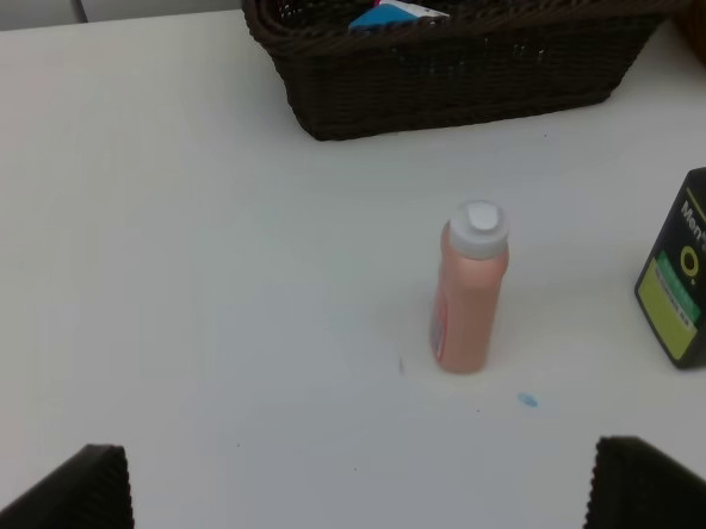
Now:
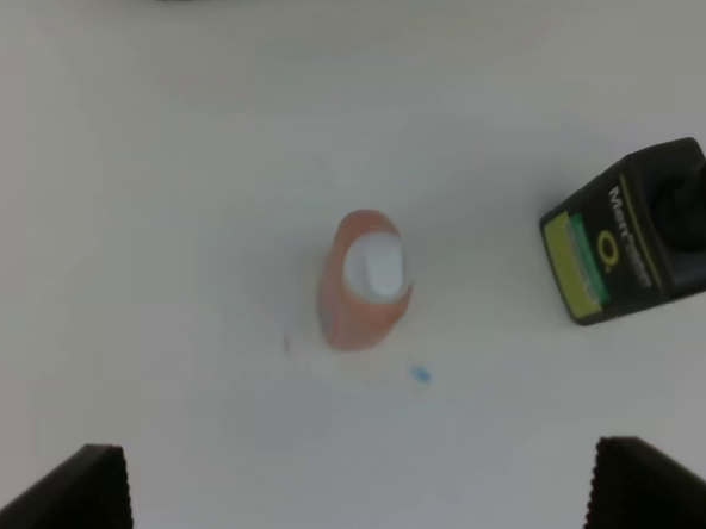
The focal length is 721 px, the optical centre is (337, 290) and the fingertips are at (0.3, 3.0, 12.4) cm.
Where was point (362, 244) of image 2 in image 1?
[465, 207]
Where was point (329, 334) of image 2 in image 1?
[439, 350]
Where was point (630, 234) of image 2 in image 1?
[703, 233]
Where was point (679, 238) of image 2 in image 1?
out of view
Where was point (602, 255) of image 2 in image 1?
[686, 271]
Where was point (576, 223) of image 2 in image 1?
[662, 261]
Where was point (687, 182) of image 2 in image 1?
out of view
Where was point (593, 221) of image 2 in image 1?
[674, 248]
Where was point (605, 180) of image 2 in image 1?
[677, 202]
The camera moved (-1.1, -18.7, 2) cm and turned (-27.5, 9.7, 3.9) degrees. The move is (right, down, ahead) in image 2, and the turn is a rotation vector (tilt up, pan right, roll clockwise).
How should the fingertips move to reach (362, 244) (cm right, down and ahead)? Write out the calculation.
In image 1: (465, 207)
Lens distortion: small
Without the rotation = (465, 207) rotated by (27.5, -9.7, -3.9) degrees = (332, -199)
Parallax in y = -199 - 244 = -443 px
Pixels from centre = -199 - 290 = -489 px
Depth = (focal length * move down - pixels from centre * move ahead) / parallax = (721 * (-18.7) - (-489) * 2) / (-443) = (-13482.7 - (-978)) / (-443) = -12504.7 / (-443) = 28.2 cm
Right of the camera = (x - centre x) * depth / focal length = (362 - 337) * 28.2 / 721 = 1.0 cm
Down from the camera = (y - centre y) * depth / focal length = (244 - 290) * 28.2 / 721 = -1.8 cm
Offset = (right, down, depth) - fingertips = (1.0, -1.8, 28.2) - (0.3, 3.0, 12.4) = (0.7, -4.8, 15.8) cm
Would closing now pinch that exact spot? no
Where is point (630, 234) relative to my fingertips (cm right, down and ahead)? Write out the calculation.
In image 1: (703, 233)
Lens distortion: small
Without the rotation = (703, 233) rotated by (27.5, -9.7, -3.9) degrees = (590, -167)
Parallax in y = -167 - 234 = -401 px
Pixels from centre = -167 - 290 = -457 px
Depth = (focal length * move down - pixels from centre * move ahead) / parallax = (721 * (-18.7) - (-457) * 2) / (-401) = (-13482.7 - (-914)) / (-401) = -12568.7 / (-401) = 31.3 cm
Right of the camera ≈ 12.6 cm
Down from the camera ≈ -2.4 cm
Offset = (right, down, depth) - fingertips = (12.6, -2.4, 31.3) - (0.3, 3.0, 12.4) = (12.3, -5.4, 18.9) cm
Would closing now pinch that exact spot? no
